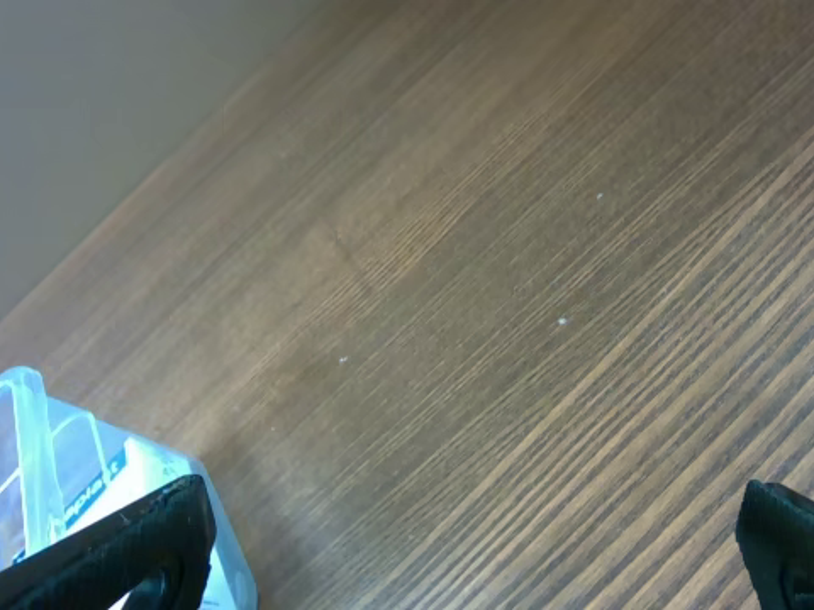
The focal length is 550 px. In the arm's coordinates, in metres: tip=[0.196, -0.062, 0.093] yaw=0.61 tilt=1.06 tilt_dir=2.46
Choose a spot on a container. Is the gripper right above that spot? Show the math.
Container: pixel (51, 468)
Going straight down, the gripper lands at: (636, 573)
Gap right in the picture ≈ -0.181 m
Gap up in the picture ≈ 0.031 m
Picture right, in the arm's axes = (cos(yaw), sin(yaw)) = (cos(0.61), sin(0.61)) = (0.820, 0.573)
Picture up, in the arm's axes = (-sin(yaw), cos(yaw)) = (-0.573, 0.820)
Move = gap right × picture right + gap up × picture up = -0.181 × (0.820, 0.573) + 0.031 × (-0.573, 0.820) = (-0.166, -0.078) m
New position = tip + move = (0.196, -0.062) + (-0.166, -0.078) = (0.030, -0.140) m
Distance to move = √((-0.166)² + (-0.078)²) = 0.183 m
Lined up (within 0.02 m)? 0.183 ≥ 0.02, so no
